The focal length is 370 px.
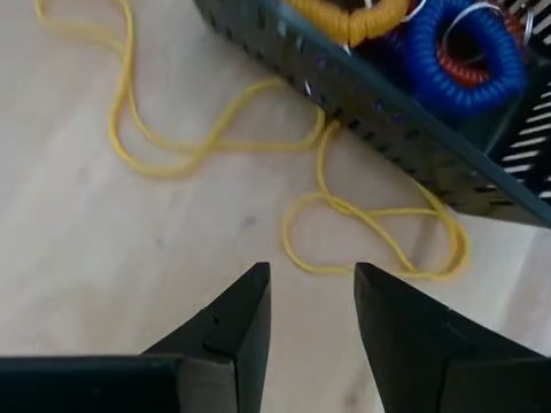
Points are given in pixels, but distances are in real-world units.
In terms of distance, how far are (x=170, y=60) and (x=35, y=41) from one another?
0.049 m

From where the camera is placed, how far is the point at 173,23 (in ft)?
0.478

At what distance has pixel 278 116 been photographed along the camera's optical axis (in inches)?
5.78

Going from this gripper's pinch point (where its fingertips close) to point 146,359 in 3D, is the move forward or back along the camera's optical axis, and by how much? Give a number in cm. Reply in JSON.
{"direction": "back", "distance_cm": 7.3}

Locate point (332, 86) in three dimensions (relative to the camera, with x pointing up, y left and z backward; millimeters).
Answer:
(36, -17, -113)

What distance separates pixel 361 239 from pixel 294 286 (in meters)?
0.032

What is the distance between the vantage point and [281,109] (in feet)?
0.484

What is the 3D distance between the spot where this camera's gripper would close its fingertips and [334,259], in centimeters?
3.5

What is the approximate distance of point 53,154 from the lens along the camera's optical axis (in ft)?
0.435

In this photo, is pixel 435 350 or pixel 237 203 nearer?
pixel 435 350

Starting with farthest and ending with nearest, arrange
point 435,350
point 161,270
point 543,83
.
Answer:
point 543,83, point 161,270, point 435,350

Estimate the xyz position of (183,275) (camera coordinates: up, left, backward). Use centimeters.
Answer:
(-2.5, 3.3, -13.4)

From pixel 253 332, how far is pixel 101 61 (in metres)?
0.121

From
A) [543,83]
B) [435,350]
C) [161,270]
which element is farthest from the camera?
[543,83]

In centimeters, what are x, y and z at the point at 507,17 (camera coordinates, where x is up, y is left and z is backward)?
(7.6, -9.3, -14.8)

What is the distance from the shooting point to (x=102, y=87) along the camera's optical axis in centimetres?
13.8

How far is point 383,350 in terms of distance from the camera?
0.273 feet

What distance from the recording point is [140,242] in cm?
13.3

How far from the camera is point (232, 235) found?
138 mm

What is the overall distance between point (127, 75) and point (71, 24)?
0.029m

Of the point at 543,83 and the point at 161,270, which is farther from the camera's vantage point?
the point at 543,83

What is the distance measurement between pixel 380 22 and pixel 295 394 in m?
0.139

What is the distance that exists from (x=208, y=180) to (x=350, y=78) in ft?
0.216

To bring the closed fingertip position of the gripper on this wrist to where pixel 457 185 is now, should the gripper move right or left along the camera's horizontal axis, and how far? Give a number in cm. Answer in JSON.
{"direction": "right", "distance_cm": 4.7}

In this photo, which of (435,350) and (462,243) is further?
(462,243)

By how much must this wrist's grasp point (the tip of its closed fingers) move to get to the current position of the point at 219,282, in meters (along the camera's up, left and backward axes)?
(-0.008, 0.031, -0.026)

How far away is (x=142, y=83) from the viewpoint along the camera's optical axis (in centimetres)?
14.1
